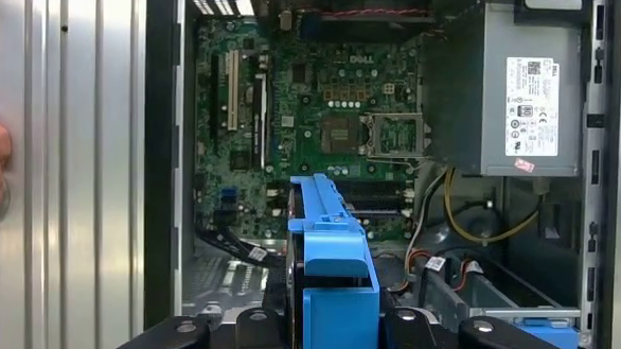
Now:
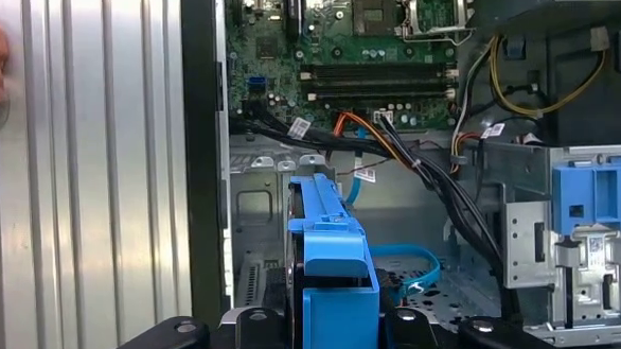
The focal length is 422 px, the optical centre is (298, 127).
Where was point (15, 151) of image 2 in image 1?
[13, 238]
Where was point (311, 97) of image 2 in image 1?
[275, 212]
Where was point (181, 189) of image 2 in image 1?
hidden
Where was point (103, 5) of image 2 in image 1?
[96, 110]
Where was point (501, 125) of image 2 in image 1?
[442, 260]
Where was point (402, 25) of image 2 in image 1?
[366, 145]
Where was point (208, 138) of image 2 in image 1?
[161, 293]
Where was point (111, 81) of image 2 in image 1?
[100, 180]
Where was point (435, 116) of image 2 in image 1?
[392, 228]
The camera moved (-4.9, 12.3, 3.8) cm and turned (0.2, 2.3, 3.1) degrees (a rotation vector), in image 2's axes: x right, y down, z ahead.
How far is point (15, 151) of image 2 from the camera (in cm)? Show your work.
In image 1: (13, 238)
Lens distortion: small
Without the rotation = (13, 238) rotated by (-0.2, -2.3, -3.1) degrees = (-6, 259)
Shift in y = 259 - 151 = 108 px
Pixels from centre = 259 - 127 = 132 px
Depth = (focal length * move down - pixels from centre * move ahead) / shift = (422 * 12.3 - 132 * 3.8) / 108 = (5190.6 - 501.6) / 108 = 4689 / 108 = 43.4 cm
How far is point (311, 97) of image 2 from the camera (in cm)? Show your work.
In image 1: (275, 212)
Lens distortion: small
Without the rotation = (275, 212) rotated by (-0.2, -2.3, -3.1) degrees = (263, 215)
Shift in y = 215 - 97 = 118 px
Pixels from centre = 215 - 127 = 88 px
Depth = (focal length * move down - pixels from centre * move ahead) / shift = (422 * 12.3 - 88 * 3.8) / 118 = (5190.6 - 334.4) / 118 = 4856.2 / 118 = 41.2 cm
